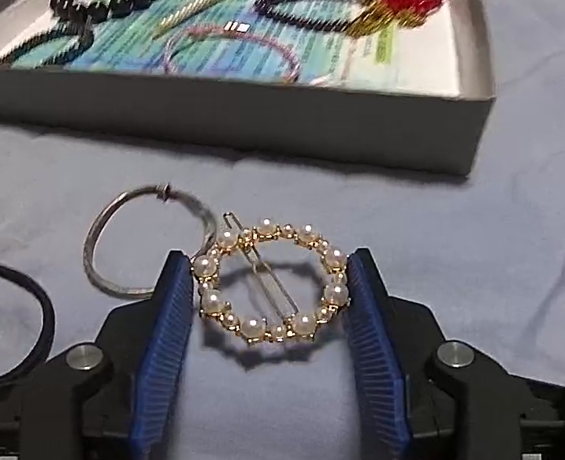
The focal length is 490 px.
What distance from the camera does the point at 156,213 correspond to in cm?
17.0

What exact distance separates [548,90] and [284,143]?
5.43 inches

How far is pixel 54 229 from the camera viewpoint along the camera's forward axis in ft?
0.546

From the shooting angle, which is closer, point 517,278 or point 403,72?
point 517,278

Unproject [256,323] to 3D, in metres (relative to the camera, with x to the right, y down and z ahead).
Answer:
(-0.007, 0.025, 0.126)

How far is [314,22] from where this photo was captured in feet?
0.826

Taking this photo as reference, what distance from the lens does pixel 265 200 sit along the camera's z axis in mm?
172

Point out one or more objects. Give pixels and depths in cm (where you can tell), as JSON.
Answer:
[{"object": "black hair tie", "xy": [3, 325]}, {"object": "grey tray", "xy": [207, 110], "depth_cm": 17.8}, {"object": "round pearl hair clip", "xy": [271, 284], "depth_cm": 14.2}, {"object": "red charm", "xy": [334, 5], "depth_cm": 27.1}]

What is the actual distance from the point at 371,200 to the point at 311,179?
24 millimetres

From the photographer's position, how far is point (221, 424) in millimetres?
119

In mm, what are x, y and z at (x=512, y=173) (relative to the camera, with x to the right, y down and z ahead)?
(90, -19, 174)

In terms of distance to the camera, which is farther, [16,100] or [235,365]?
[16,100]

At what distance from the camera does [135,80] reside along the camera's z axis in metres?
0.174

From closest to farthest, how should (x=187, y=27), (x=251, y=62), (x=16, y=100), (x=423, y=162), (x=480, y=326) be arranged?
1. (x=480, y=326)
2. (x=423, y=162)
3. (x=16, y=100)
4. (x=251, y=62)
5. (x=187, y=27)

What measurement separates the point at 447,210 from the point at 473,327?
1.87 inches

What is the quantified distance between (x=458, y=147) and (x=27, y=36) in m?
0.280

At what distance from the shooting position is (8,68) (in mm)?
185

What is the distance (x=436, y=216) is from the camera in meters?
0.163
